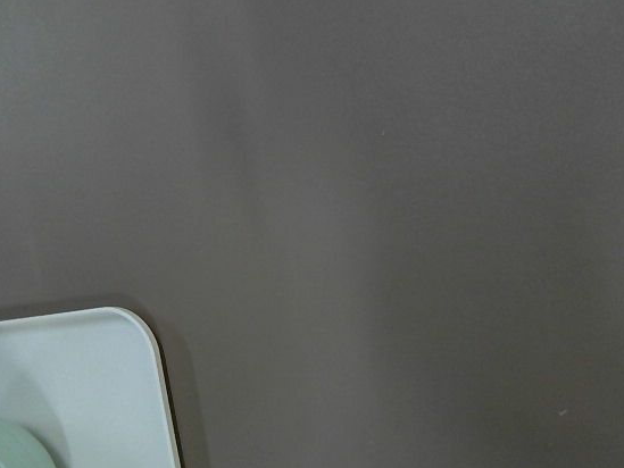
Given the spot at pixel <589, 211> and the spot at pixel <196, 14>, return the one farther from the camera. spot at pixel <196, 14>
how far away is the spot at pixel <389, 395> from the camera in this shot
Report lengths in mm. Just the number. 296
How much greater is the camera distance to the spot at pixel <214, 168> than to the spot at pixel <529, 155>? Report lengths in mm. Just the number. 64
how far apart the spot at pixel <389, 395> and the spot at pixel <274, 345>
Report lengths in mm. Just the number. 74
